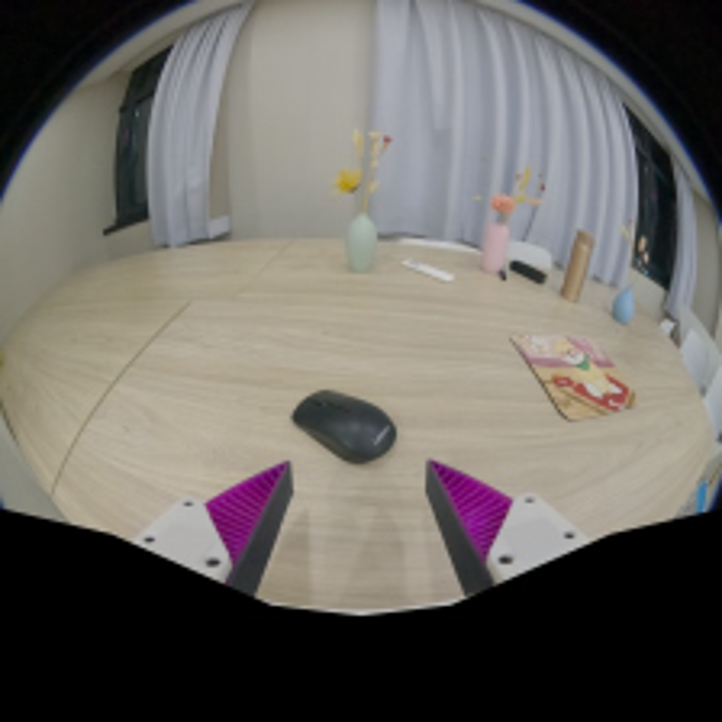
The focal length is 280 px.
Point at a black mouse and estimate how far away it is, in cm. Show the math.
Location: (356, 430)
Edge pixels: (333, 449), (357, 400)
Apparent span = √((357 − 333)² + (449 − 400)²) = 55 px
Physical span ≈ 5.3 cm
Depth = focal length × physical span / apparent span = 280 × 5.3 / 55 = 27.0 cm
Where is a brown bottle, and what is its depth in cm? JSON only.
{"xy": [581, 249], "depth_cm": 54.0}
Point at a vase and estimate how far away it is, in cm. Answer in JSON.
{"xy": [362, 236], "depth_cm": 57.2}
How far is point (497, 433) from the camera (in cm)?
28.5
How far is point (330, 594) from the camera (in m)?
0.15
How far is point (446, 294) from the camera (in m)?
0.56
